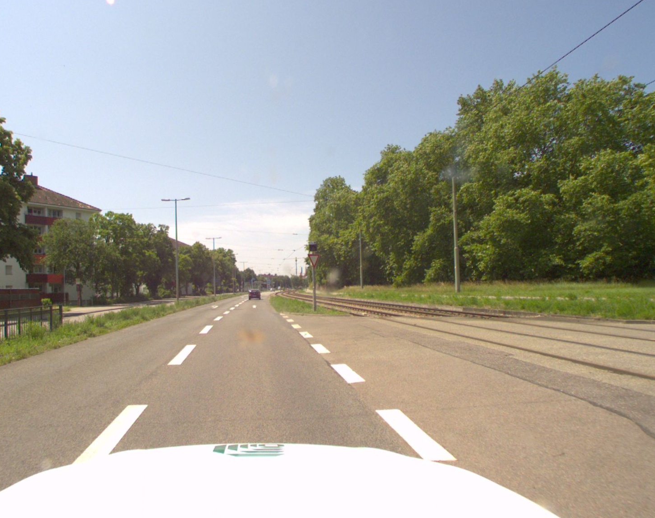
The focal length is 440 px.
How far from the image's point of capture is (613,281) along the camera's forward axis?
149ft

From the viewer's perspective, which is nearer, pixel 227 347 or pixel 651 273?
pixel 227 347

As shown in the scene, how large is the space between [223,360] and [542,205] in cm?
4594

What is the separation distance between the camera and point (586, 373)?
7.05 meters

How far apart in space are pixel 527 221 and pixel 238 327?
126 feet

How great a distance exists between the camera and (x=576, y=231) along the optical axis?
4795cm

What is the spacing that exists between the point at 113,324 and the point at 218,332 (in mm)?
5133

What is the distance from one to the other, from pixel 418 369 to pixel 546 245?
157 feet

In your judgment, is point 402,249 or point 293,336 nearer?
point 293,336

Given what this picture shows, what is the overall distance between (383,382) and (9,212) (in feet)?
106

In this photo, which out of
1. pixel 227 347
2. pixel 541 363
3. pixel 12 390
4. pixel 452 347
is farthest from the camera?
pixel 227 347

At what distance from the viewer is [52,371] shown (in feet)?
24.4

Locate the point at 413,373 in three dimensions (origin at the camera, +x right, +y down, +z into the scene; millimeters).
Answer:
(1267, 1783, 7176)

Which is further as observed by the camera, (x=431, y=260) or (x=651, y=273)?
(x=431, y=260)

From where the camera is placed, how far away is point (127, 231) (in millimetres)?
53956

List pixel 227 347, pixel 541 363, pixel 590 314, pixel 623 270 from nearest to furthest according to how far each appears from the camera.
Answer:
pixel 541 363
pixel 227 347
pixel 590 314
pixel 623 270

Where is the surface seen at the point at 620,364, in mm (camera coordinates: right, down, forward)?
(4371, 1627, 7681)

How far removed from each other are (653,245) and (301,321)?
155ft

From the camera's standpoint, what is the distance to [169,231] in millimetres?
75557

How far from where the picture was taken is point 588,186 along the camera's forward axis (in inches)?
1856

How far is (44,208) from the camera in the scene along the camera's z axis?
179 ft

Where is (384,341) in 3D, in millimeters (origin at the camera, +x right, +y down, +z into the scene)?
(1286, 2011, 11088)

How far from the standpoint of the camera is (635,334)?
463 inches
